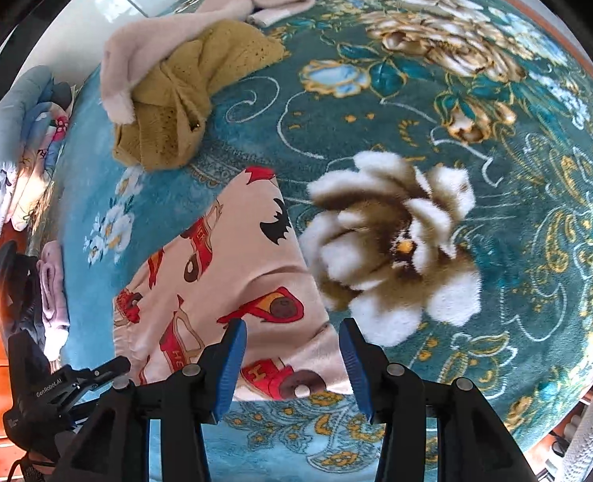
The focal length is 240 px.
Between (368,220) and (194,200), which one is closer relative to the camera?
(368,220)

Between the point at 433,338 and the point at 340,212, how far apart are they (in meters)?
0.12

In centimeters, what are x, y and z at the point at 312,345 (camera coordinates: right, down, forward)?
(0.9, 5.8, 12.7)

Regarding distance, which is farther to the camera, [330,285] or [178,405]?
[330,285]

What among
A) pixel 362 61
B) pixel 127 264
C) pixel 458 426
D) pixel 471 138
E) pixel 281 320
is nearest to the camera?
pixel 458 426

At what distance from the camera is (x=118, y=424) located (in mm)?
41

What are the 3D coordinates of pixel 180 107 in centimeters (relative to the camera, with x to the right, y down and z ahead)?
(-11.4, -13.6, 19.6)

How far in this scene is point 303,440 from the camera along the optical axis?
0.15 metres

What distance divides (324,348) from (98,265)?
0.37m

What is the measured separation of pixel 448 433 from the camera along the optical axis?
0.05 metres

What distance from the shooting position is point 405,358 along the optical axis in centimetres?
14.9

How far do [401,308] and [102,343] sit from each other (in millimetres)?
403

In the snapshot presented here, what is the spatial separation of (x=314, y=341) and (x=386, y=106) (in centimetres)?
20.9

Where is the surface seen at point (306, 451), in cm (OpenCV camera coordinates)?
(1.0, 17.8, 14.9)

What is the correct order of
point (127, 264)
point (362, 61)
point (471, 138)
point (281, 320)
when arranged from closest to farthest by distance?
point (281, 320), point (471, 138), point (362, 61), point (127, 264)

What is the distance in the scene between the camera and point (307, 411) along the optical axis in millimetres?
159

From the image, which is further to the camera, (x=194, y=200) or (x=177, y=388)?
(x=194, y=200)

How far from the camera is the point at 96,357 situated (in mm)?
260

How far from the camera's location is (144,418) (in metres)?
0.05

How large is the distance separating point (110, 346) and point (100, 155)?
1.274ft

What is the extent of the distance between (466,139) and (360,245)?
14.2 centimetres

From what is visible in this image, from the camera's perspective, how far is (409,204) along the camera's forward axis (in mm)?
171

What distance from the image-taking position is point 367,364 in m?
0.08
